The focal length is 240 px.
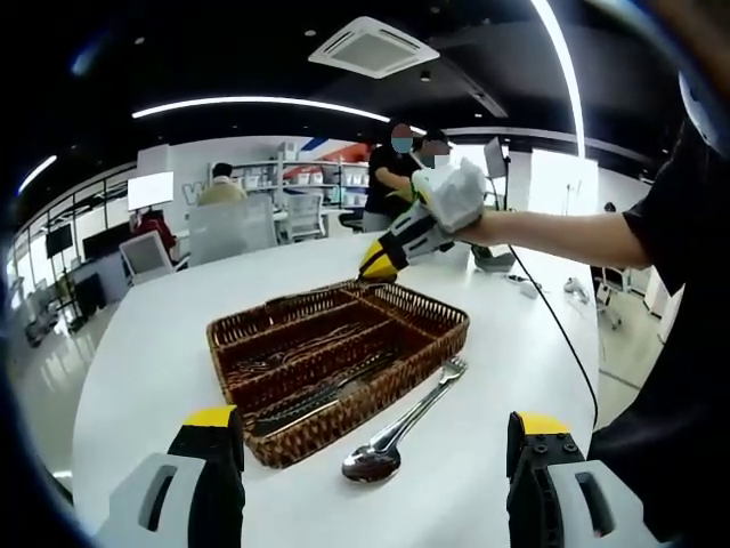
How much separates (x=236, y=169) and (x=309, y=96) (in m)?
1.83

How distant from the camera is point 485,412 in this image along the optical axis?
9.62 inches

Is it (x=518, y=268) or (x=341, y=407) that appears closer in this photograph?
(x=341, y=407)

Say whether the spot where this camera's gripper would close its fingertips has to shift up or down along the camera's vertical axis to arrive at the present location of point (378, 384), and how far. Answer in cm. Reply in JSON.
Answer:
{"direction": "down", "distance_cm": 4.0}

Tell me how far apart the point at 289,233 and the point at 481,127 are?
168.56 inches

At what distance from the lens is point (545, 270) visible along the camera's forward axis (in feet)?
2.79

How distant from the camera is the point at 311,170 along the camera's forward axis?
4050 millimetres

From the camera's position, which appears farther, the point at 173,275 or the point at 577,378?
the point at 173,275

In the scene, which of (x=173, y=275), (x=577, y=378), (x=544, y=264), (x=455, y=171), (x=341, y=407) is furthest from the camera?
(x=544, y=264)

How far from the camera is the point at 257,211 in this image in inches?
41.72

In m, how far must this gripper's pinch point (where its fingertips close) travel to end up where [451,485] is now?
0.15

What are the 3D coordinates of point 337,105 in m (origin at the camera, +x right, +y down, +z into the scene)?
(-0.685, -3.124, 3.073)

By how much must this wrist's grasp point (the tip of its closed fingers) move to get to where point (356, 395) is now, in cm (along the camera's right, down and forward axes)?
(-1.8, 4.5, 8.7)

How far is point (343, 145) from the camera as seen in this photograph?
14.482ft

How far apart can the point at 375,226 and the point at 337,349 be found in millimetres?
1297

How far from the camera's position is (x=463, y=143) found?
4.34m

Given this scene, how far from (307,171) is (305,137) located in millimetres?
752

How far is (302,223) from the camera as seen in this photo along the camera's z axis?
2.91 meters

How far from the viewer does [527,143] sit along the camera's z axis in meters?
3.54

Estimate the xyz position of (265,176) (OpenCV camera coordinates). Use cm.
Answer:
(-210.0, -217.3, 374.4)

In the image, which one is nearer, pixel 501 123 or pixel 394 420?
pixel 394 420

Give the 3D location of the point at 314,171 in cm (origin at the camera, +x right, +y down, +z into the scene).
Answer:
(-122.4, -232.4, 408.2)

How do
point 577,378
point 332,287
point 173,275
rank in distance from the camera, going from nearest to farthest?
point 577,378 < point 332,287 < point 173,275

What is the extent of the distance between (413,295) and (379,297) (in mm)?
92

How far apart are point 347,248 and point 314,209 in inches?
89.13

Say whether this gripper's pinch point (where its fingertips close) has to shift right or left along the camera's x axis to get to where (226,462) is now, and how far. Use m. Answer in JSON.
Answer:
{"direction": "left", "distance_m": 0.049}

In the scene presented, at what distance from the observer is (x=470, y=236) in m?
0.30
